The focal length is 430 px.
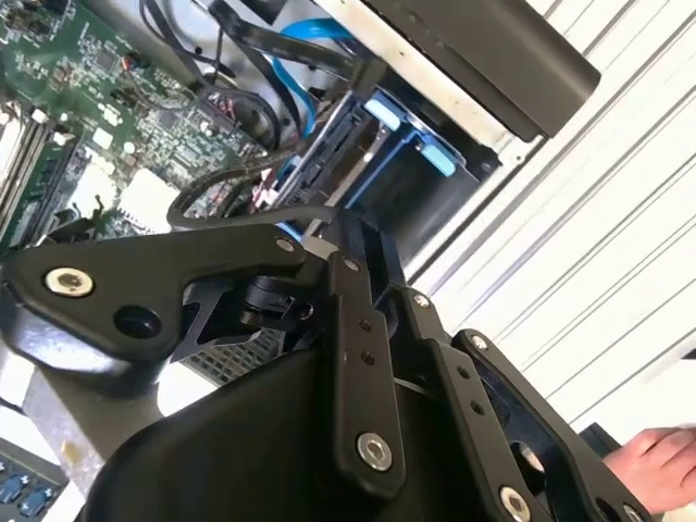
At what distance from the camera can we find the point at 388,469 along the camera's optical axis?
65 mm

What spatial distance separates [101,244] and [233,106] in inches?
10.18

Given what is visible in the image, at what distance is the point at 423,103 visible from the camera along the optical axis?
6.85 inches

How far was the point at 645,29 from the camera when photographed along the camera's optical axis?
0.293 m

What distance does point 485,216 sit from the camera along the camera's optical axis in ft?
1.162

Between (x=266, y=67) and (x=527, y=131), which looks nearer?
(x=527, y=131)

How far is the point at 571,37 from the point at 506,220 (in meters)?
0.138

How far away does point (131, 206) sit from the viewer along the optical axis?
34.6cm

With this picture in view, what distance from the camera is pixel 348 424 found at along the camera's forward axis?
69 mm

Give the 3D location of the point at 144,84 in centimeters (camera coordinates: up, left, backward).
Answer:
(13.0, 15.0, -31.7)

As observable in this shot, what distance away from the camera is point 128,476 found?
55 mm

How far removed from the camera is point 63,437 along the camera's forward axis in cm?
6.5

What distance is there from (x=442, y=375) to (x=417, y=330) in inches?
0.85

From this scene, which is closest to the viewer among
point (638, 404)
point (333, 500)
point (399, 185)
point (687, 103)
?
point (333, 500)

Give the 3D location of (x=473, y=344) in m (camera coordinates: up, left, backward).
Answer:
(-0.024, -0.035, -0.119)

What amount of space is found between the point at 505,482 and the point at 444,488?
0.010 m

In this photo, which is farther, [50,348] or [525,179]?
[525,179]
